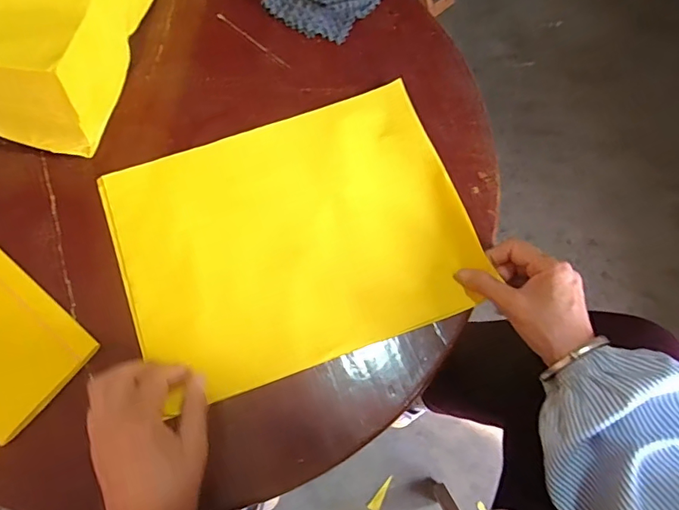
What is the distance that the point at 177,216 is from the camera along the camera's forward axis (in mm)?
477

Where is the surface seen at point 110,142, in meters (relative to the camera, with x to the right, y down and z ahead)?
(-0.266, -0.130, 0.501)

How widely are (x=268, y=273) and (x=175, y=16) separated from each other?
36.5 centimetres

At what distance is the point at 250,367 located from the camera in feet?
1.431

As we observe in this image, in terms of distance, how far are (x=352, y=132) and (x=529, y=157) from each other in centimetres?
71.5

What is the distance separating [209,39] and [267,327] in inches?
14.62

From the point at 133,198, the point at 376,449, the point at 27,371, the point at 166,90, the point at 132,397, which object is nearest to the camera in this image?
the point at 132,397

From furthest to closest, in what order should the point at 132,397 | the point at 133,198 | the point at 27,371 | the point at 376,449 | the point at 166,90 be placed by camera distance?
the point at 376,449 > the point at 166,90 > the point at 133,198 > the point at 27,371 > the point at 132,397

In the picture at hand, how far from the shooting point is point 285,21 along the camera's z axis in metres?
0.577

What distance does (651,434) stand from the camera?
1.238 ft

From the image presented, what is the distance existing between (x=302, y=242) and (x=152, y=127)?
231 mm

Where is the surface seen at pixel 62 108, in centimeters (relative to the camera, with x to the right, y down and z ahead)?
(-26.6, -14.1, 41.1)

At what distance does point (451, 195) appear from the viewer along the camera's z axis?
1.643 ft

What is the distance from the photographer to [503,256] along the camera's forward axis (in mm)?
474

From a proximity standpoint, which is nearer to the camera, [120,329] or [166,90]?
[120,329]

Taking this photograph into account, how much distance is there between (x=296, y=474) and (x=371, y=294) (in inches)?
7.35

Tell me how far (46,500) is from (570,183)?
3.659 ft

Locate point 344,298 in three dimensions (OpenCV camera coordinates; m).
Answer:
(0.004, 0.044, 0.473)

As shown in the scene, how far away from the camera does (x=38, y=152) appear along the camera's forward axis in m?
0.488

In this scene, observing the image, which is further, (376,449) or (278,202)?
(376,449)

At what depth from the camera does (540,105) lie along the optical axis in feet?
4.011

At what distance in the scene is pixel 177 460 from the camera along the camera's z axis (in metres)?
0.326
